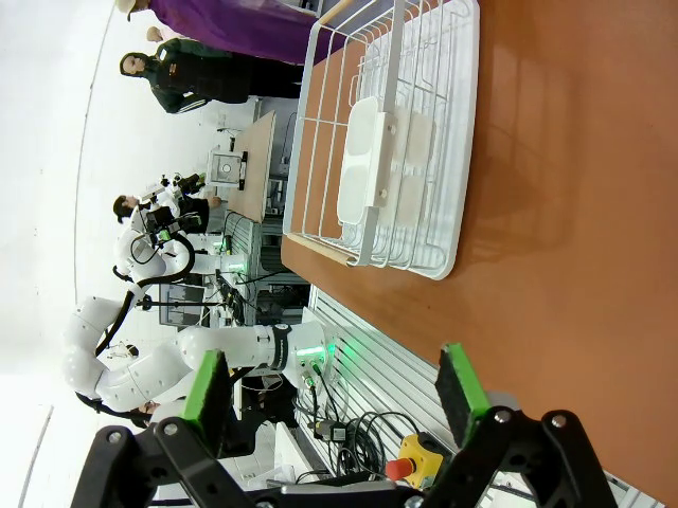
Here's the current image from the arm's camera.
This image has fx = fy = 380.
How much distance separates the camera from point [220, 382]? Its depth is about 14.0 centimetres.
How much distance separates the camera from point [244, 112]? Its depth is about 427.8 centimetres.
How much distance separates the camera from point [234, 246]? Its depth is about 236.6 centimetres.
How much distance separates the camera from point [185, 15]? Its depth is about 176.7 centimetres.
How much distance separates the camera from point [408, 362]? Its depth is about 72.9 centimetres.
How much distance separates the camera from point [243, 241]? Its depth is about 220.3 centimetres.
